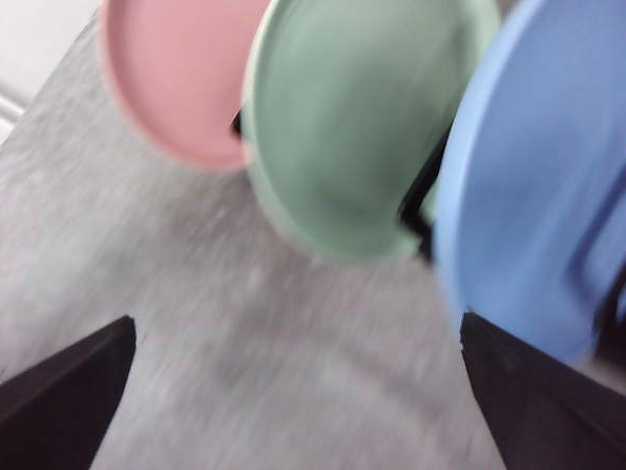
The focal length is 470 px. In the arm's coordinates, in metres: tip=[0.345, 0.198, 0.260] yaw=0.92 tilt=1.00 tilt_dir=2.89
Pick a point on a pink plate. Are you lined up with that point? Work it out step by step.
Pink plate: at (179, 25)
Going straight down, the gripper lands at: (484, 422)
Gap right in the image ~ -0.157 m
Gap up in the image ~ 0.288 m
Image right, in the arm's axes = (cos(yaw), sin(yaw)) = (cos(0.92), sin(0.92)) = (0.606, 0.796)
Image up, in the arm's axes = (-sin(yaw), cos(yaw)) = (-0.796, 0.606)
Move = gap right * image right + gap up * image up = -0.157 * (0.606, 0.796) + 0.288 * (-0.796, 0.606) = (-0.324, 0.050) m
Goal = tip + move = (0.345, 0.198) + (-0.324, 0.050) = (0.021, 0.248) m
Distance to move = sqrt((-0.324)**2 + 0.050**2) = 0.328 m
Lined up (within 0.02 m)? 0.328 >= 0.02, so no
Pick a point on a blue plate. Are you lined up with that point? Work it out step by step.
Blue plate: at (531, 225)
Going straight down, the gripper lands at: (484, 422)
Gap right in the image ~ 0.055 m
Gap up in the image ~ 0.080 m
Image right, in the arm's axes = (cos(yaw), sin(yaw)) = (cos(0.92), sin(0.92)) = (0.606, 0.796)
Image up, in the arm's axes = (-sin(yaw), cos(yaw)) = (-0.796, 0.606)
Move = gap right * image right + gap up * image up = 0.055 * (0.606, 0.796) + 0.080 * (-0.796, 0.606) = (-0.030, 0.092) m
Goal = tip + move = (0.345, 0.198) + (-0.030, 0.092) = (0.315, 0.290) m
Distance to move = sqrt((-0.030)**2 + 0.092**2) = 0.097 m
Lined up (within 0.02 m)? 0.097 >= 0.02, so no
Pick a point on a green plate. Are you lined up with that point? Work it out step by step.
Green plate: at (366, 54)
Going straight down, the gripper lands at: (484, 422)
Gap right in the image ~ -0.008 m
Gap up in the image ~ 0.196 m
Image right, in the arm's axes = (cos(yaw), sin(yaw)) = (cos(0.92), sin(0.92)) = (0.606, 0.796)
Image up, in the arm's axes = (-sin(yaw), cos(yaw)) = (-0.796, 0.606)
Move = gap right * image right + gap up * image up = -0.008 * (0.606, 0.796) + 0.196 * (-0.796, 0.606) = (-0.161, 0.112) m
Goal = tip + move = (0.345, 0.198) + (-0.161, 0.112) = (0.184, 0.310) m
Distance to move = sqrt((-0.161)**2 + 0.112**2) = 0.196 m
Lined up (within 0.02 m)? 0.196 >= 0.02, so no
